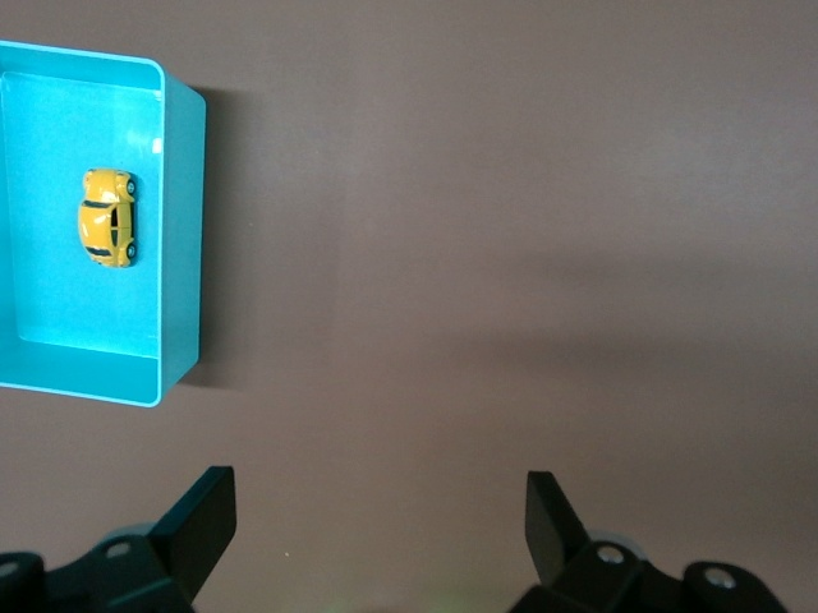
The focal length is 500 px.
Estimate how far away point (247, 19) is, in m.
0.50
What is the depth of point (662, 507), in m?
0.60
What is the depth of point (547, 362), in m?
0.56
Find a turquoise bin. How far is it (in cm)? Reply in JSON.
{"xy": [90, 331], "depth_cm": 58.0}
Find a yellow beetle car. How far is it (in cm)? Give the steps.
Location: (106, 210)
Edges: (106, 168), (107, 266)
Apparent span = sqrt((107 - 106)^2 + (266 - 168)^2) = 98 px
Real span: about 10.2 cm
Depth = focal length * real span / apparent span = 500 * 10.2 / 98 = 52.0 cm
